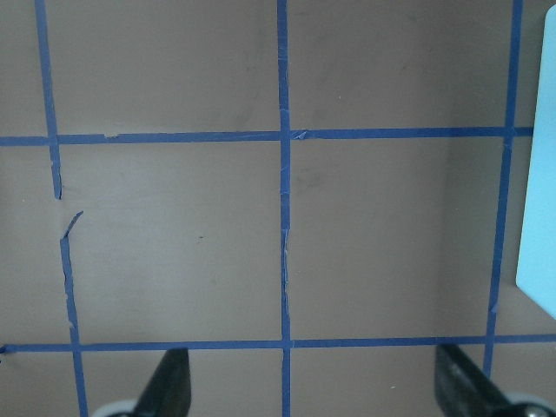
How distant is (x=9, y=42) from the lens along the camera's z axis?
0.410 metres

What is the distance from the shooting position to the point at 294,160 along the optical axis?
0.434m

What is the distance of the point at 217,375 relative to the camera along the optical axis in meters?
0.482

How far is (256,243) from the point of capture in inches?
17.78

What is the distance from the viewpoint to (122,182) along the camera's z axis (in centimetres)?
43.8

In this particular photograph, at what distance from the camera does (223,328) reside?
471mm

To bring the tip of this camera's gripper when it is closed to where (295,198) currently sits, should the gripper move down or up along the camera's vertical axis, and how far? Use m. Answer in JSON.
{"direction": "up", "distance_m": 0.069}

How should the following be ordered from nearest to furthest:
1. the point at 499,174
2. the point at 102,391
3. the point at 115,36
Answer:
the point at 115,36 < the point at 499,174 < the point at 102,391

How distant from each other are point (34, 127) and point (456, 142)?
17.66 inches

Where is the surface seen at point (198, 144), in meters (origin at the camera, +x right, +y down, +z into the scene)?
(-0.087, -0.068, 0.430)

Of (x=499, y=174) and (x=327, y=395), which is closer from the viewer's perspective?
(x=499, y=174)

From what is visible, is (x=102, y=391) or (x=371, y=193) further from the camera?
(x=102, y=391)

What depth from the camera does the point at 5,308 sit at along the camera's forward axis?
1.527ft

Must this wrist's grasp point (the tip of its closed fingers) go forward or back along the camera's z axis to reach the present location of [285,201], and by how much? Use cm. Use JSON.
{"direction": "forward", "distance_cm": 28.2}

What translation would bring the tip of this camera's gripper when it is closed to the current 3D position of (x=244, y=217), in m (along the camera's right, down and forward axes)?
(-0.051, -0.048, 0.286)

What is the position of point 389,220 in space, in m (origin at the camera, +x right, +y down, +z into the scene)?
(0.121, 0.013, 0.447)

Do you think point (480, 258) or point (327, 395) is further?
point (327, 395)

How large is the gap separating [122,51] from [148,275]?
0.792ft

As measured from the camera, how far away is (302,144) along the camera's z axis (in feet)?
1.414

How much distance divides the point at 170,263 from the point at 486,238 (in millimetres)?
354

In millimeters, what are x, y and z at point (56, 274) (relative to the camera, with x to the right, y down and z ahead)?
(-253, 75, 458)

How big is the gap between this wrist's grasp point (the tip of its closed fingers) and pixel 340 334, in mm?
330

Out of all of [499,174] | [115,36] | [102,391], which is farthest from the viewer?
[102,391]

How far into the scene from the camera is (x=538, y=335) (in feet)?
1.555

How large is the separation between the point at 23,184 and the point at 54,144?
2.25 inches

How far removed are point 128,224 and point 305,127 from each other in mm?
221

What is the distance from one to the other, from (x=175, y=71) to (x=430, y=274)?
354mm
